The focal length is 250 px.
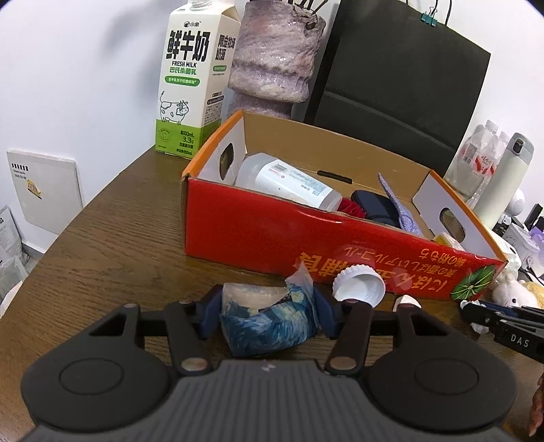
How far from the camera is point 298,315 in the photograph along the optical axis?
0.13 m

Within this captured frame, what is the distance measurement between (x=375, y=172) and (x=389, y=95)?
5.01 inches

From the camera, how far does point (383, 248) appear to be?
6.79 inches

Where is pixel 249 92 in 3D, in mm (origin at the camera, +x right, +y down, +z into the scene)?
(-29, -188, 319)

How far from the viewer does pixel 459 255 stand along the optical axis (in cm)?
17.3

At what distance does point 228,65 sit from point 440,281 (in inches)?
14.17

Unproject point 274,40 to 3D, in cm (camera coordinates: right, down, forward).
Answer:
(0.7, -24.8, 27.1)

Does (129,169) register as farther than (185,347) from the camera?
Yes

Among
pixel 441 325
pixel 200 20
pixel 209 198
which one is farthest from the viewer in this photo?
pixel 200 20

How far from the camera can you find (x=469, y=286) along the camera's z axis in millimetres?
201

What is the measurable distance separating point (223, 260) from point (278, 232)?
0.05 m

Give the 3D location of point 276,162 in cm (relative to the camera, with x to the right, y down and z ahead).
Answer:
(0.6, -5.4, 20.8)

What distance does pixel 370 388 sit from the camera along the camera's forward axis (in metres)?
0.05

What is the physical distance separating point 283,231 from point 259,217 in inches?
0.73

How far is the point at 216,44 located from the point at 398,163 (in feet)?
1.04

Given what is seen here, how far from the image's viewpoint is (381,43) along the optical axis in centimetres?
27.1

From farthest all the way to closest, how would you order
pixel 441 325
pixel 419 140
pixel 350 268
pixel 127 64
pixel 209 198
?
1. pixel 127 64
2. pixel 419 140
3. pixel 350 268
4. pixel 209 198
5. pixel 441 325

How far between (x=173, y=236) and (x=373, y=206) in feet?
0.72

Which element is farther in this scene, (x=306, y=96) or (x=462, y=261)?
(x=306, y=96)

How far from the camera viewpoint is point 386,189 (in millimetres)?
282

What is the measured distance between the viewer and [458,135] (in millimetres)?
318

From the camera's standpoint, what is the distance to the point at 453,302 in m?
0.22

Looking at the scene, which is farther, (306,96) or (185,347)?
(306,96)
